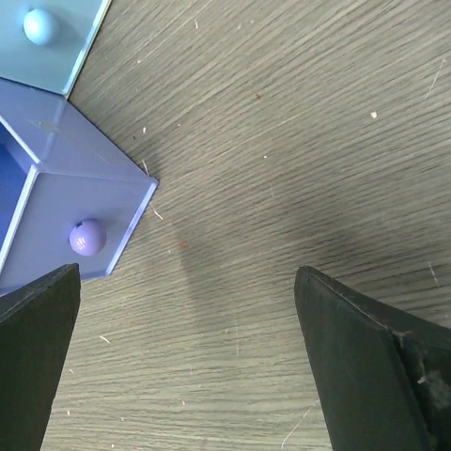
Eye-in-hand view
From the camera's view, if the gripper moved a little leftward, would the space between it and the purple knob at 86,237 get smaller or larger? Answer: smaller
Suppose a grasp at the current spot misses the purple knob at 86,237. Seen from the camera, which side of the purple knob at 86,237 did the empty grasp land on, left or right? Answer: right
